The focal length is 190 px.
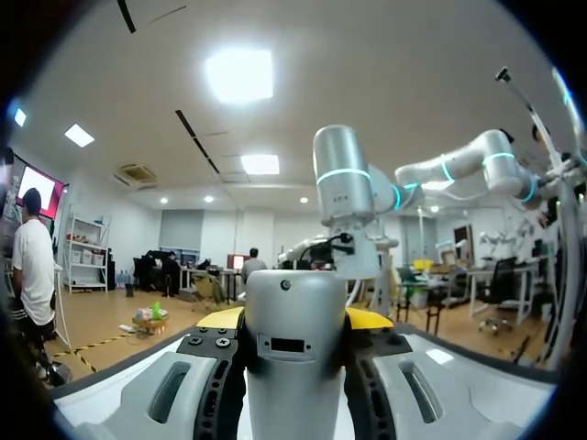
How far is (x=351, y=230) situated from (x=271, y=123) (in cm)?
232.1

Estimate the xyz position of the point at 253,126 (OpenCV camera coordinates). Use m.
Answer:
(-0.574, -1.285, 2.216)

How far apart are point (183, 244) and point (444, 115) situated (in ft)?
20.106

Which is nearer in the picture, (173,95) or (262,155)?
(173,95)

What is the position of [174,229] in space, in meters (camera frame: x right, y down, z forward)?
(-3.513, 0.078, 4.732)

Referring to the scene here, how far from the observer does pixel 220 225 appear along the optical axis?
4862 millimetres

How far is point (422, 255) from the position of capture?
4.022 m

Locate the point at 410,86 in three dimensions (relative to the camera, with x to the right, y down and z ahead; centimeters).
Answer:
(115.4, -144.7, 135.5)

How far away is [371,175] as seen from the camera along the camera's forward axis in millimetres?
374

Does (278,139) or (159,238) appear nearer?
(278,139)

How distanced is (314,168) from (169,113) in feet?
8.246

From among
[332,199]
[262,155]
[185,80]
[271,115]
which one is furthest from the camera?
[262,155]

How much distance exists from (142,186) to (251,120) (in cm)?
345.9

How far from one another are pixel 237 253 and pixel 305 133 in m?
3.460

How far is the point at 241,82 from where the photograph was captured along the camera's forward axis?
1.415m

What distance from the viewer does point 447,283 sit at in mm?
1500

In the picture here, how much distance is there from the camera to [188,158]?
2.742 metres

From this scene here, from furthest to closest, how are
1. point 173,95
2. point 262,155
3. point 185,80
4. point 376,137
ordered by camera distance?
point 262,155, point 376,137, point 173,95, point 185,80

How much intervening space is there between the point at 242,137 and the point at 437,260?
15.927ft

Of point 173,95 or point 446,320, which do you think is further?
point 446,320

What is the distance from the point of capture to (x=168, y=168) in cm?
294.9

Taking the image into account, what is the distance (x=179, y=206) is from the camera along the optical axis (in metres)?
4.758

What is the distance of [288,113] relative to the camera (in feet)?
6.575
